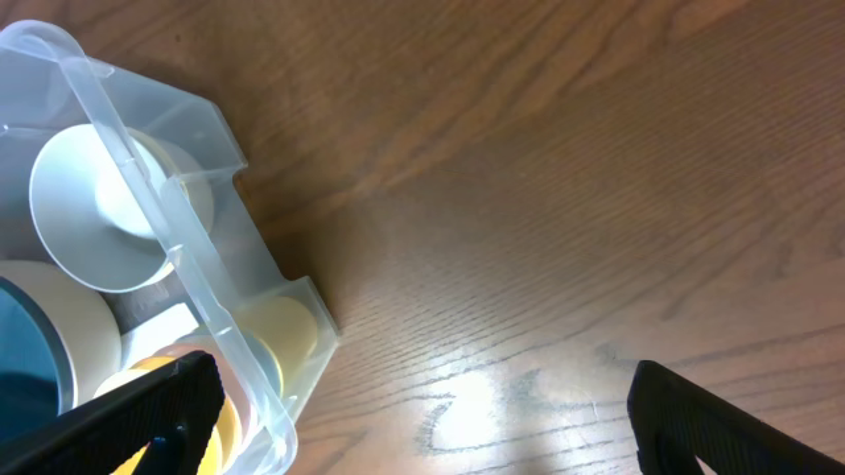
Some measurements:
- How should the TCP move, along its own three axes, to reach the container at (74, 79), in centimeters? Round it.
- Left by 17 centimeters, up by 5 centimeters, forward by 15 centimeters.
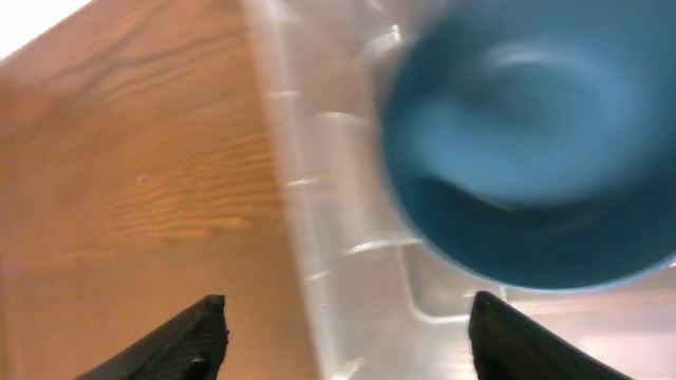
- How should the TCP move, along its own three axes, to reach the blue bowl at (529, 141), in centimeters? Round it.
- Right by 13 centimeters, up by 0 centimeters, forward by 15 centimeters.
